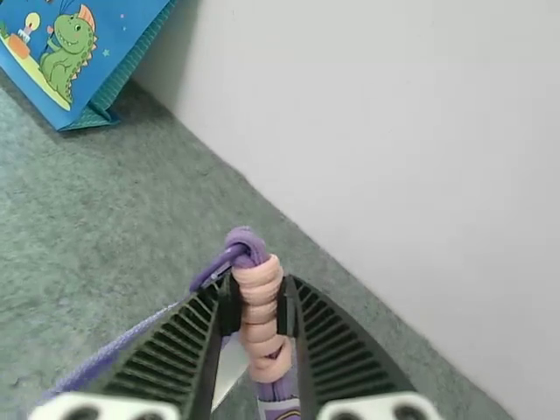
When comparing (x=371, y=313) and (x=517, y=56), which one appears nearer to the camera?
(x=517, y=56)

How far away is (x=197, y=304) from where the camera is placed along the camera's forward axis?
111 millimetres

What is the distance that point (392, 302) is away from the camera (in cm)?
49.2

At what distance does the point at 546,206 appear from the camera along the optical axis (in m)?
0.356

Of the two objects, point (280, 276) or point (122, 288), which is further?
point (122, 288)

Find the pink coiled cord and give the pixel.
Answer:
(260, 293)

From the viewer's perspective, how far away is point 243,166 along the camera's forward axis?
0.546 metres

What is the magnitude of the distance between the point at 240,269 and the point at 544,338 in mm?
409

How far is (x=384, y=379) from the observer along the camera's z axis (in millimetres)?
83

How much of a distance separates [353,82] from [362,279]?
0.241 meters

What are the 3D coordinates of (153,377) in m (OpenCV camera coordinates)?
(-0.028, 0.035, 0.084)

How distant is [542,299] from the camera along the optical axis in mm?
390

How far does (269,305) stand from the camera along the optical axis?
12.7 cm

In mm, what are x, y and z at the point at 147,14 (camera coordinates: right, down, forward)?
(-165, -229, 462)

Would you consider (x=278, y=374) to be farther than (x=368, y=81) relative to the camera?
No

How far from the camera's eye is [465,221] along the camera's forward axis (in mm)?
402

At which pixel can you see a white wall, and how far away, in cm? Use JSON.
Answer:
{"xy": [394, 131], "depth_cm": 40.8}

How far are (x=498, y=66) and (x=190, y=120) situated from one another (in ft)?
1.301

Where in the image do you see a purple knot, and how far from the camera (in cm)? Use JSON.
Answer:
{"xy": [243, 246], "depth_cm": 12.5}

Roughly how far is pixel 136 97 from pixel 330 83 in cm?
31.1
